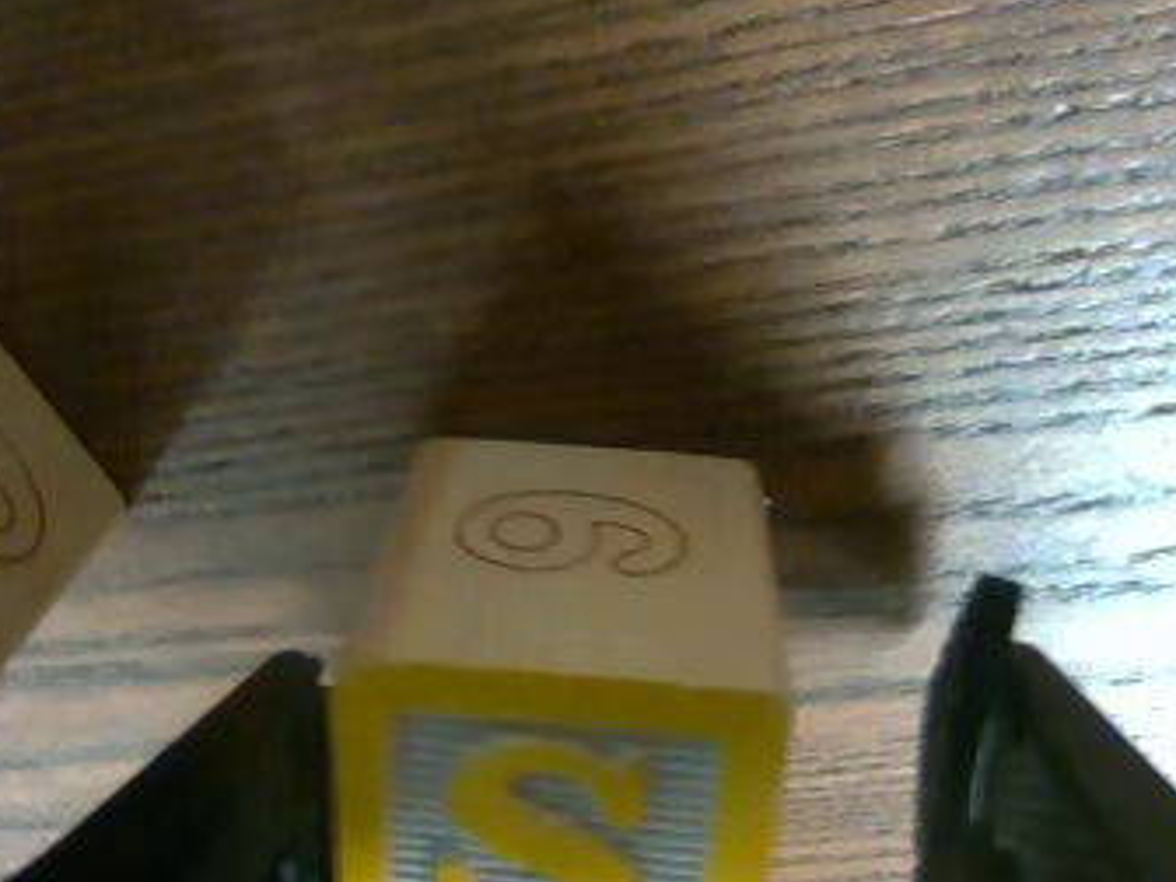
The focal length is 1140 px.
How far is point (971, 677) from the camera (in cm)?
8.8
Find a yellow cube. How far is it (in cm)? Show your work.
Pixel: (565, 659)
Opposite edges: (337, 689), (782, 689)
Apparent size = 782 - 337 = 445 px
Physical size: about 2.8 cm
Distance from the camera = focal length * physical size / apparent size = 1140 * 2.8 / 445 = 7.2 cm
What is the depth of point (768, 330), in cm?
9.6
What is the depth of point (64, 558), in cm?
9.6
